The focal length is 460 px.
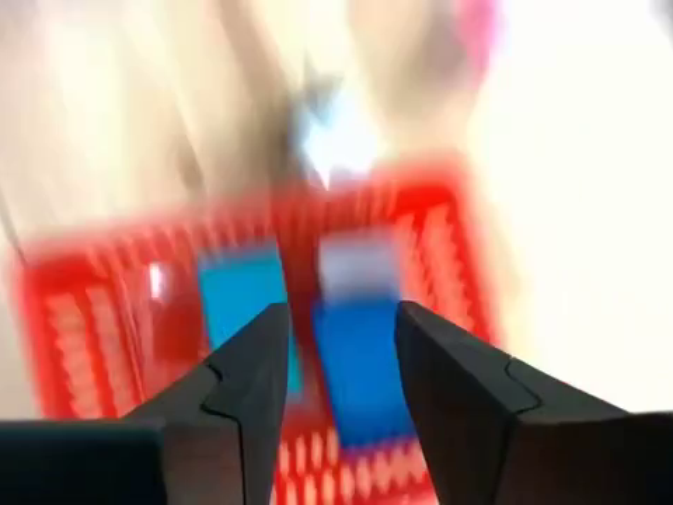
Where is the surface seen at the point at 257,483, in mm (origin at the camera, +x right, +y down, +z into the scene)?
(-12, 36, 71)

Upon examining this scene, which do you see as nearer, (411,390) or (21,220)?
(411,390)

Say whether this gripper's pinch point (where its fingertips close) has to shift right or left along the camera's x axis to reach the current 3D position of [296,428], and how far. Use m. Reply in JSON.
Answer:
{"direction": "left", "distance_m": 0.021}

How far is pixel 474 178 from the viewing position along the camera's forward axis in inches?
9.10

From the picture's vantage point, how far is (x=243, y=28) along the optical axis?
21.4 cm

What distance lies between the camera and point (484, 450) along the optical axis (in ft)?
0.219

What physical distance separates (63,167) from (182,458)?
201 mm

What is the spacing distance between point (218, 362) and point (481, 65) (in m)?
0.217

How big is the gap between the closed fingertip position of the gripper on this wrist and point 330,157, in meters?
0.105

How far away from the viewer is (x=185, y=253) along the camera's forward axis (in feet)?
0.659

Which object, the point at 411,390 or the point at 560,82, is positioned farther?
the point at 560,82

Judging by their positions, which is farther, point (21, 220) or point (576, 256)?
point (576, 256)

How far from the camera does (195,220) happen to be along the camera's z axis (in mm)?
206

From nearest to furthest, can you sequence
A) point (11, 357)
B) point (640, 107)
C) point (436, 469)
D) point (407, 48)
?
1. point (436, 469)
2. point (11, 357)
3. point (407, 48)
4. point (640, 107)

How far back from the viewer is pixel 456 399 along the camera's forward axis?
0.075 m

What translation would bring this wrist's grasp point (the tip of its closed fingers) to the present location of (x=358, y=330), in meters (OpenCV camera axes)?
(0.005, 0.015, 0.080)

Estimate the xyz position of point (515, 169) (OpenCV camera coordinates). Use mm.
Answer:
(90, -42, 235)

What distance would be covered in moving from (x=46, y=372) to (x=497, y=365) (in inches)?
7.64

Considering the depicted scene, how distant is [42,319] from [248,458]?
0.171 metres

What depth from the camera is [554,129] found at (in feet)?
0.786

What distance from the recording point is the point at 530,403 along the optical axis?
6.2 centimetres

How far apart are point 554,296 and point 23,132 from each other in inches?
10.46

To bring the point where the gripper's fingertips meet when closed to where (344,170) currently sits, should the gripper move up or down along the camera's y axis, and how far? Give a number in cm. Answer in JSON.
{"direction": "up", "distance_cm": 5.4}

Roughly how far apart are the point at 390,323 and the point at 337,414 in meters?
0.044

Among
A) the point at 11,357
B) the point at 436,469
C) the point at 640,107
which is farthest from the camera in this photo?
the point at 640,107

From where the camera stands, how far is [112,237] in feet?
0.655

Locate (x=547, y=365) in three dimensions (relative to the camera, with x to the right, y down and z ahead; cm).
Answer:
(10.5, 5.6, 23.4)
